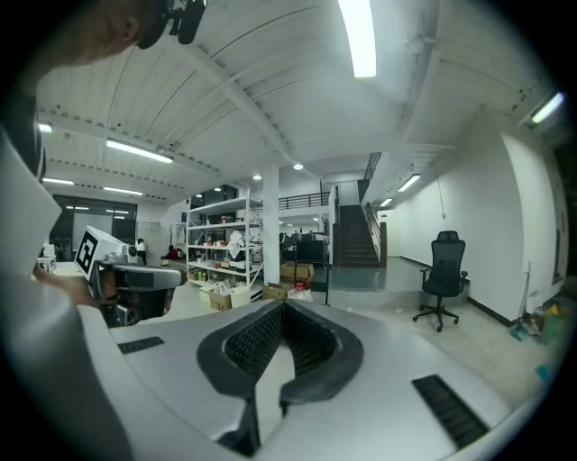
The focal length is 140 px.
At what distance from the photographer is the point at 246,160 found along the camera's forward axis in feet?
9.060

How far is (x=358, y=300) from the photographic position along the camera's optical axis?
1.927 meters

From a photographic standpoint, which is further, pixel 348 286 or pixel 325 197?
pixel 325 197

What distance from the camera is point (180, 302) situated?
6.784 ft

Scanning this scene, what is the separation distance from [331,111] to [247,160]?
6.462ft

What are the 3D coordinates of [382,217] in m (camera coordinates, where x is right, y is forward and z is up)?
(4.065, 4.945, 0.657)

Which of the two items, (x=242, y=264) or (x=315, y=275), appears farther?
(x=315, y=275)

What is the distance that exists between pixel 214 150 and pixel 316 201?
675.2 cm

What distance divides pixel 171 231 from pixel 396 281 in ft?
24.786

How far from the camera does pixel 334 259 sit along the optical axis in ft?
12.557

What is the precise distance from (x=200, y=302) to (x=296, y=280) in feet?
6.069

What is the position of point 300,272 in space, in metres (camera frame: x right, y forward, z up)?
(0.305, 2.574, -0.761)

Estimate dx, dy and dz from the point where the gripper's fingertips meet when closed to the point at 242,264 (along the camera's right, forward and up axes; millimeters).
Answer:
(-672, 2024, -452)

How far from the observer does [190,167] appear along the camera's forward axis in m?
2.420

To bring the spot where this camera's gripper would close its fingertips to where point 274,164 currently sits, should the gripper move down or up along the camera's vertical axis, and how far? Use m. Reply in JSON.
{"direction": "up", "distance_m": 1.438}

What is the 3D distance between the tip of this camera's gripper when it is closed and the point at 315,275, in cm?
316.5

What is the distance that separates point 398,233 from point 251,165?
5.834m

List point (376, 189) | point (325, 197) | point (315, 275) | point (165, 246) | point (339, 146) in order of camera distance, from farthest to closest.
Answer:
point (325, 197) → point (165, 246) → point (376, 189) → point (315, 275) → point (339, 146)

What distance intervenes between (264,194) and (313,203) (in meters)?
6.105

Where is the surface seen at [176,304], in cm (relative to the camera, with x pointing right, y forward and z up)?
(-199.6, 194.2, -131.9)

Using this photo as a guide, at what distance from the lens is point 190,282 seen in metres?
3.016

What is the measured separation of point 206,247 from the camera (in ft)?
8.307

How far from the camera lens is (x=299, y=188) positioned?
846.2 centimetres

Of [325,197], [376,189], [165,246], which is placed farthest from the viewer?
[325,197]

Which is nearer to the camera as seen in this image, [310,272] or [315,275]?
[310,272]

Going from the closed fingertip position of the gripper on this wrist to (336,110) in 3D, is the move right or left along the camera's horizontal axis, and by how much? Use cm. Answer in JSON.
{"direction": "right", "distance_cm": 71.5}

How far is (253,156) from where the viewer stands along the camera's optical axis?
2608 mm
